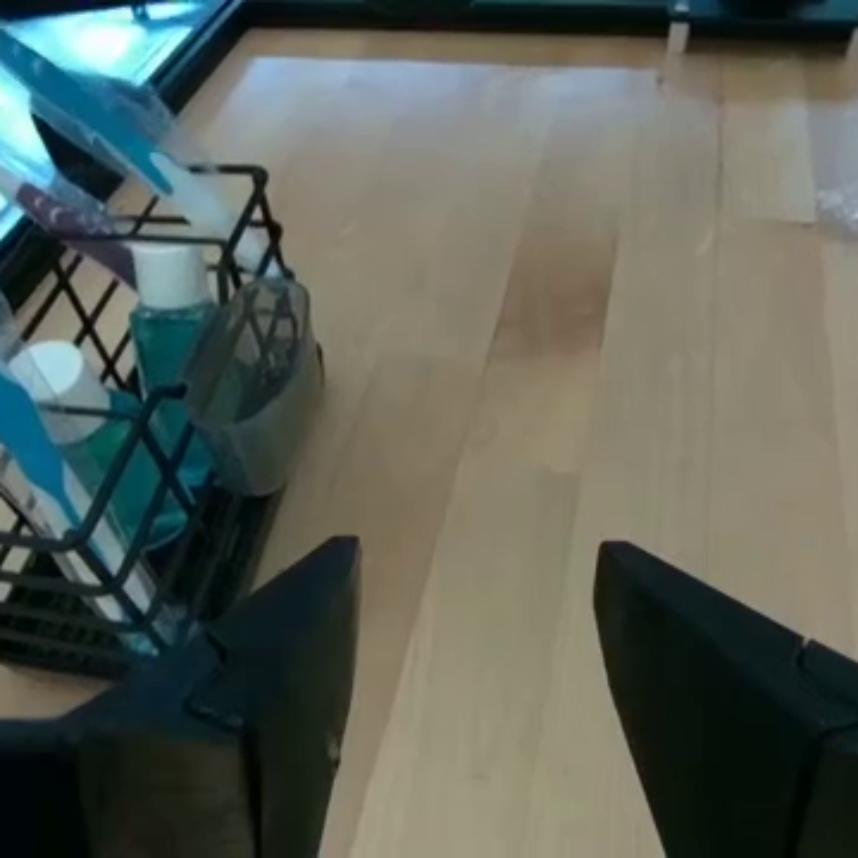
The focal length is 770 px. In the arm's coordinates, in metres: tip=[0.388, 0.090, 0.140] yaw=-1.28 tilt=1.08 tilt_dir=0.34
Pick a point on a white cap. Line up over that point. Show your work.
White cap: at (168, 263)
Going straight down, the gripper lands at: (484, 845)
Gap right in the picture: about -0.091 m
Gap up in the picture: about 0.146 m
Picture right, in the arm's axes = (cos(yaw), sin(yaw)) = (cos(-1.28), sin(-1.28)) = (0.287, -0.958)
Picture up, in the arm's axes = (-sin(yaw), cos(yaw)) = (0.958, 0.287)
Move = gap right * picture right + gap up * picture up = -0.091 * (0.287, -0.958) + 0.146 * (0.958, 0.287) = (0.114, 0.129) m
Goal = tip + move = (0.388, 0.090) + (0.114, 0.129) = (0.502, 0.219) m
Length of the move = sqrt(0.114^2 + 0.129^2) = 0.172 m
Lined up before moving (within 0.02 m)? 0.172 >= 0.02, so no
